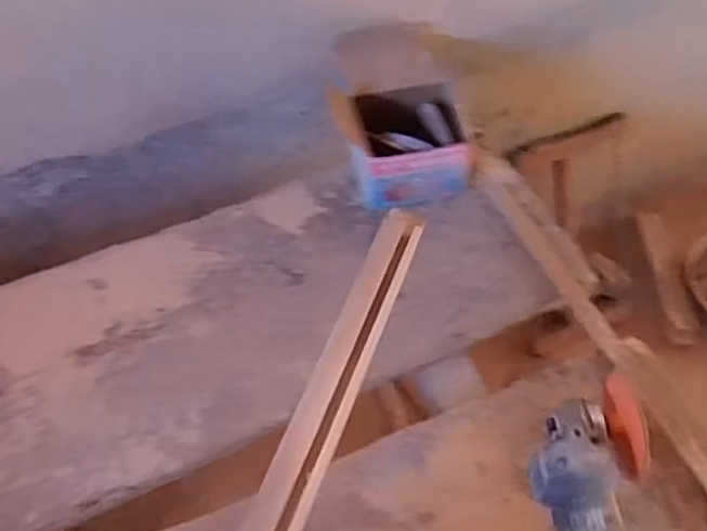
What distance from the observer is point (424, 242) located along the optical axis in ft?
2.823

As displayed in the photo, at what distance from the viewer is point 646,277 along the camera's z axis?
5.192ft

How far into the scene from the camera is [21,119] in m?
0.850

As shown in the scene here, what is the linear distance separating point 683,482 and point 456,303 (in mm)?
307

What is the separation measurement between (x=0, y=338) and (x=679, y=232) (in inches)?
64.29

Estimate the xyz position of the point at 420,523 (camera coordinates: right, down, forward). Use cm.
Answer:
(6.8, 26.1, 68.4)

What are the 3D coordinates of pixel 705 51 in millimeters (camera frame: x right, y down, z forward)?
(794, -483, 1530)

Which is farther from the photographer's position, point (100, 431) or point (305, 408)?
point (100, 431)

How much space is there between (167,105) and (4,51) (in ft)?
0.643

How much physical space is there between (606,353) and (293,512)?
1.460 ft

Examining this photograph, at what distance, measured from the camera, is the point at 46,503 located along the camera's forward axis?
0.691 m

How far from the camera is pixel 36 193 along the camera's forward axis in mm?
928

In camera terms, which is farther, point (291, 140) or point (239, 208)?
point (291, 140)

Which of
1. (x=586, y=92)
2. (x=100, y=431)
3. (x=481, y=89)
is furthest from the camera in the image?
(x=586, y=92)

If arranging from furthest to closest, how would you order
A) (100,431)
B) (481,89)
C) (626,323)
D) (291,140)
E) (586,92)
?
1. (626,323)
2. (586,92)
3. (481,89)
4. (291,140)
5. (100,431)

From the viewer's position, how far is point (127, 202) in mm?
992

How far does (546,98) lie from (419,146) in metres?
0.528

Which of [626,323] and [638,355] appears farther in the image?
[626,323]

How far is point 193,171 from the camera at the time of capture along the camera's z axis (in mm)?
997

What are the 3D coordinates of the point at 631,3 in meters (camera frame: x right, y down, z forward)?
(0.482, -0.453, 1.174)

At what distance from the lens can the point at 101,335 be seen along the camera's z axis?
79.4cm

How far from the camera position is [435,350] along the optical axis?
81.4 centimetres

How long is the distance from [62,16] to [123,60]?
0.083 meters
